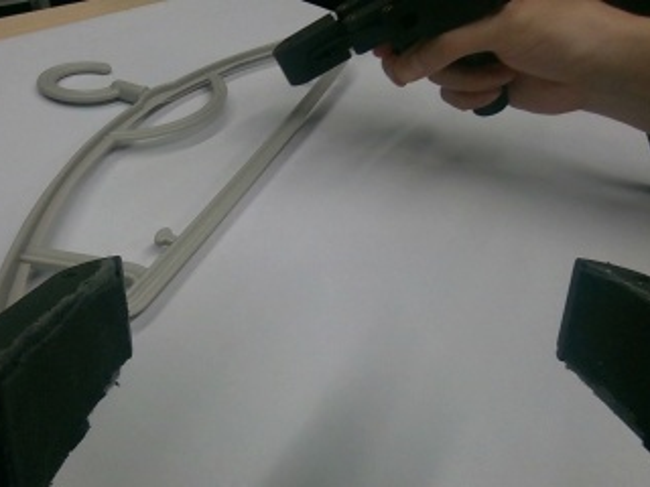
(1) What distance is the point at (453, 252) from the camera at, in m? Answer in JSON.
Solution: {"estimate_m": 0.248}
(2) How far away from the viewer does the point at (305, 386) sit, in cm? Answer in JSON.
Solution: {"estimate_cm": 17.4}
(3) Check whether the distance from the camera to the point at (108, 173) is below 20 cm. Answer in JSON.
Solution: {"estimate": false}
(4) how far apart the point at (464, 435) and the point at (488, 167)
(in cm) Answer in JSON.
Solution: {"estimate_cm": 20.7}
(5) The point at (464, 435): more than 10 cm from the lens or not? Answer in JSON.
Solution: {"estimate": true}
